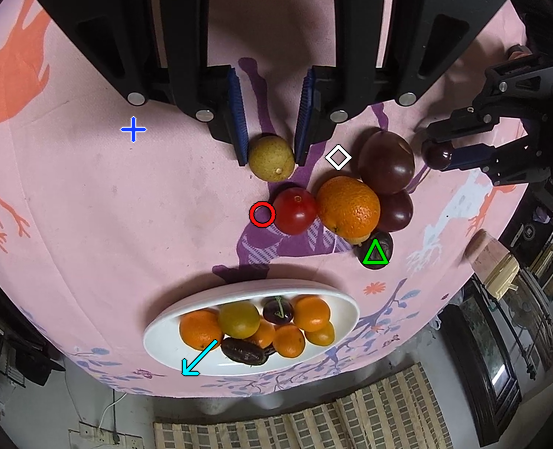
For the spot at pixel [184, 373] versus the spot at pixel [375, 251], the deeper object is the spot at pixel [184, 373].
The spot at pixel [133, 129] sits 3.8 in from the camera.
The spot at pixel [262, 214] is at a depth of 6.2 in.
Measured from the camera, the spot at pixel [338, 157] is 5.7 in away.
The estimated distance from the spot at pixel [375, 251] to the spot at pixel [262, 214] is 4.2 in.
